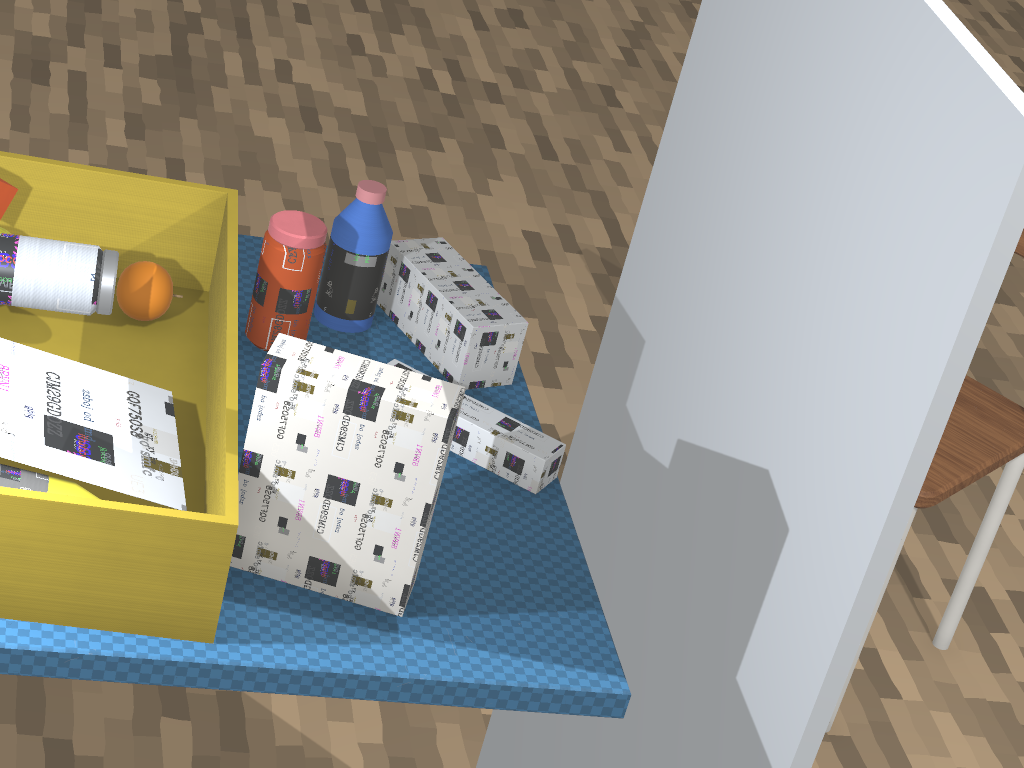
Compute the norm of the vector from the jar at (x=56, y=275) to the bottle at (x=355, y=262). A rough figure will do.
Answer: 1 ft
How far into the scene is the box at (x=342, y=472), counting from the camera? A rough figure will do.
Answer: 6 ft
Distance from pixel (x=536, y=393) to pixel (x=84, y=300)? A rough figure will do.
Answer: 7 ft
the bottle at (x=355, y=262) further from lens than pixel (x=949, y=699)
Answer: No
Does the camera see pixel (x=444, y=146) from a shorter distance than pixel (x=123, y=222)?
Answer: No
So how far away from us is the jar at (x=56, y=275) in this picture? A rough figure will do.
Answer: 7 ft
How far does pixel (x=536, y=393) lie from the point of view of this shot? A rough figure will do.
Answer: 14 ft
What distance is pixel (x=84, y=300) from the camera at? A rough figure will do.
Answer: 7 ft
